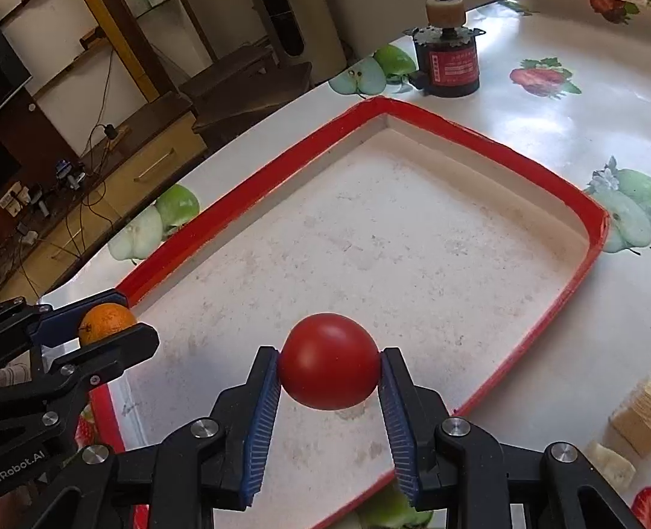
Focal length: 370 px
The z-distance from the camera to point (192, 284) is 256 millimetres.
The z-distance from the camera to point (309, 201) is 268 millimetres.
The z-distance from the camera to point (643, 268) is 160 millimetres.
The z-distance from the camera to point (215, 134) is 1089 millimetres.
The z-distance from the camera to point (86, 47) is 1339 millimetres.
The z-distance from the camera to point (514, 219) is 206 millimetres.
